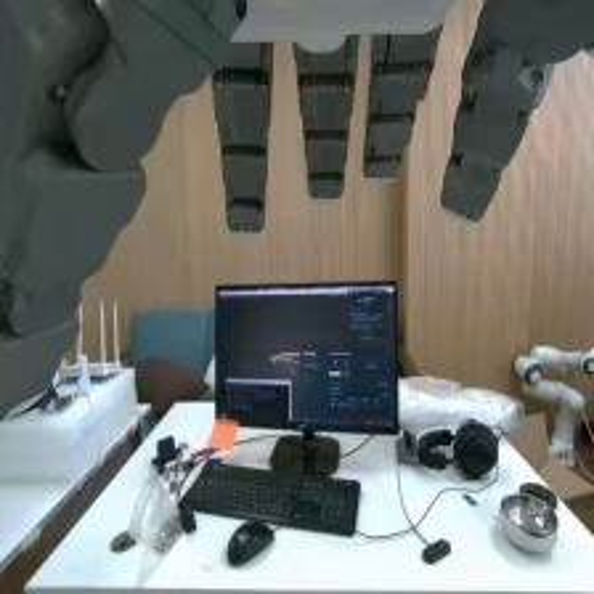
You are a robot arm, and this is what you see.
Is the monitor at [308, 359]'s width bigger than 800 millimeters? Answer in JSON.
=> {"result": false}
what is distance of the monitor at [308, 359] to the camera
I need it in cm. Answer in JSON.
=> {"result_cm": 105.9}
